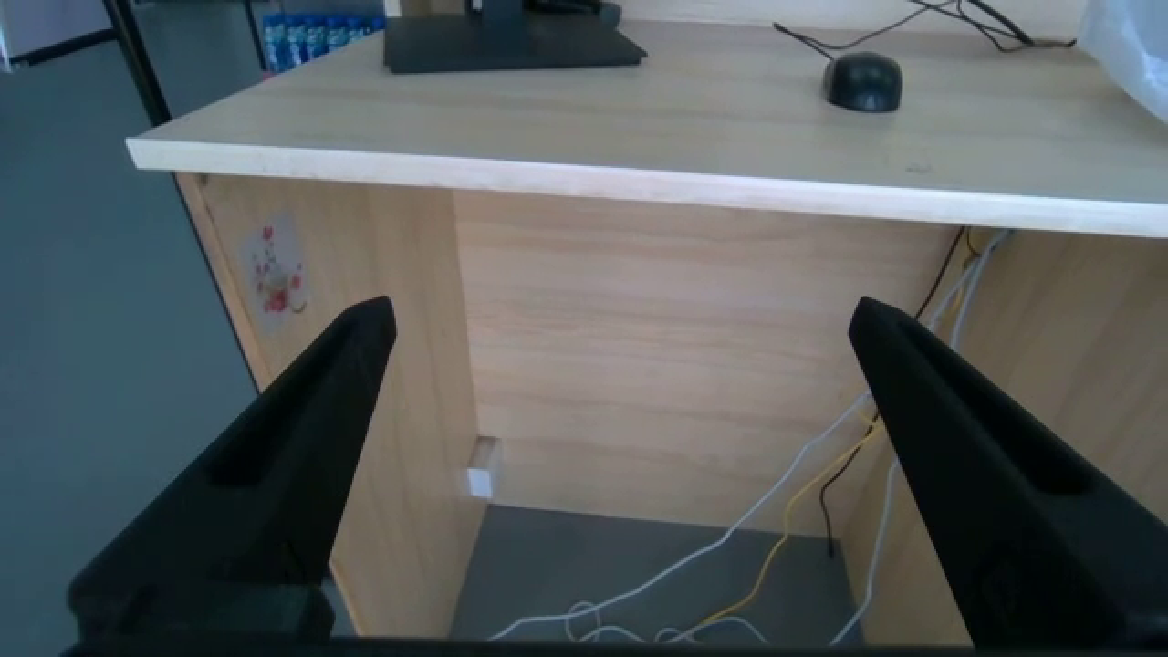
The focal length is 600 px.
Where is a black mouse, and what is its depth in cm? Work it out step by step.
Location: (862, 75)
Edge pixels: (863, 53), (863, 110)
Size in the image = 110 - 53 = 57 px
Real size ≈ 4.0 cm
Depth = focal length × real size / size in the image = 600 × 4.0 / 57 = 42.1 cm
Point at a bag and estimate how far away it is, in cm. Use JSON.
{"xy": [1125, 52], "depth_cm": 38.6}
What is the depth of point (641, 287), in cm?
88.5
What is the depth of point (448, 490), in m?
0.959
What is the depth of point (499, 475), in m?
1.167
